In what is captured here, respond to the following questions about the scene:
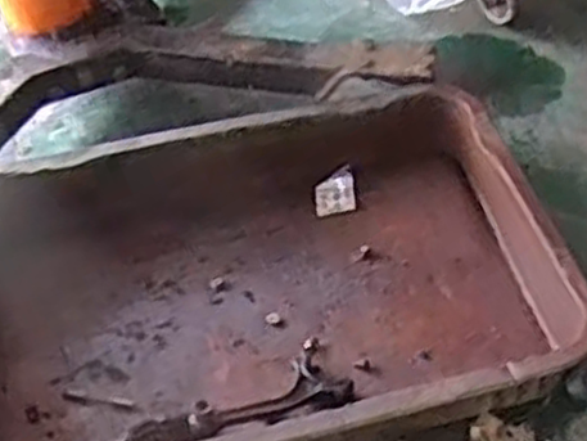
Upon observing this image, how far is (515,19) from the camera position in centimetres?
130.5

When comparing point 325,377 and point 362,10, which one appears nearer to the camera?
point 325,377

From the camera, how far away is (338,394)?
97.1 cm

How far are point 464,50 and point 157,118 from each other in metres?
0.419

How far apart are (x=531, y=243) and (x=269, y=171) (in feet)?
1.124

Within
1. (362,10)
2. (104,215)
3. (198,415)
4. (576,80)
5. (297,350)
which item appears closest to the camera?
(198,415)

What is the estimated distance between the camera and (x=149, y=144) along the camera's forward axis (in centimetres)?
114.4

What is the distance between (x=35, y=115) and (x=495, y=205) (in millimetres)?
605

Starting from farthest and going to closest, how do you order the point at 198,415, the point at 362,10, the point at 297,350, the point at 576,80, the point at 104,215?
the point at 362,10, the point at 576,80, the point at 104,215, the point at 297,350, the point at 198,415

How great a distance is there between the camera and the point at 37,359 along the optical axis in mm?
1020

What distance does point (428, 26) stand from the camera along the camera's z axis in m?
1.358

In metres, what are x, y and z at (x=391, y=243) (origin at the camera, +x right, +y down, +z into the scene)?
(0.115, 0.027, 1.119)

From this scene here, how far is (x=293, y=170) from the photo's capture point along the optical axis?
118.6cm

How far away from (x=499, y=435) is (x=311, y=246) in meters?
0.336

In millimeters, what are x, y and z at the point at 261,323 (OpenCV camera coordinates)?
(-34, 112, 1046)

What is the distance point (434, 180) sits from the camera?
1.147 meters

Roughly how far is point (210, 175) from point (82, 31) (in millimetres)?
242

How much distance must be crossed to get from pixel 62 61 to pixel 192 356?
0.412m

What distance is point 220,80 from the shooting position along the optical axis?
1.282 meters

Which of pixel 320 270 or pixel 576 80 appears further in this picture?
pixel 576 80

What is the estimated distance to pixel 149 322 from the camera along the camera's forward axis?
1064 millimetres

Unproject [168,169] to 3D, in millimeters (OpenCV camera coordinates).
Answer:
(-142, -58, 1155)

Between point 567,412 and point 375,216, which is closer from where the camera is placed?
point 567,412
